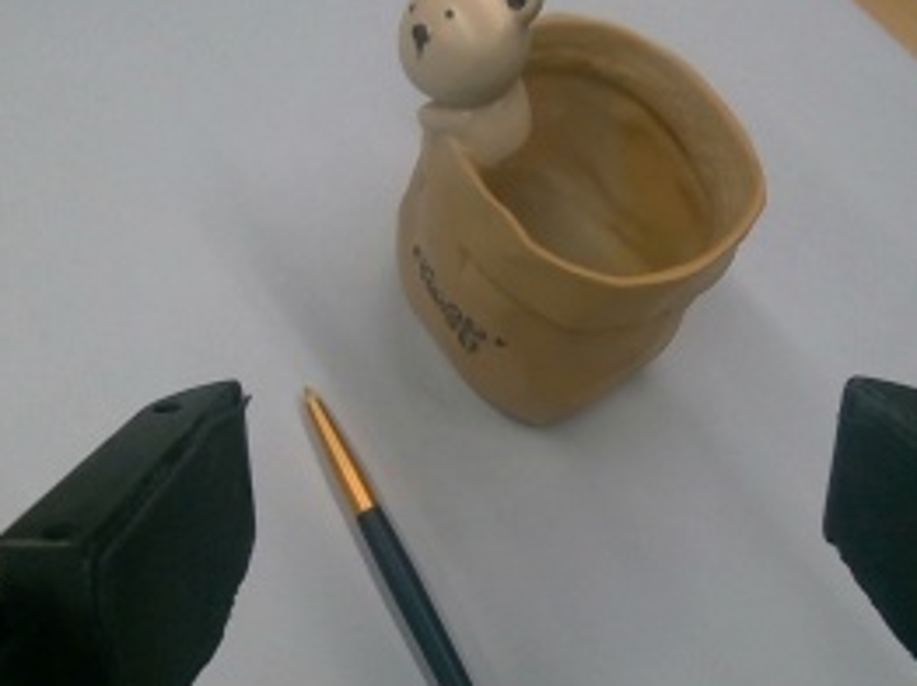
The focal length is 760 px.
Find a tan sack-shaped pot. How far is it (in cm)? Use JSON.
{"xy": [540, 313], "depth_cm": 16.7}
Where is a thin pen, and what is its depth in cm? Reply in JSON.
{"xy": [397, 568], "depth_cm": 19.4}
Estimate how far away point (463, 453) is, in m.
0.215
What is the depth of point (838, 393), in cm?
23.9
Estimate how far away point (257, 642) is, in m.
0.187
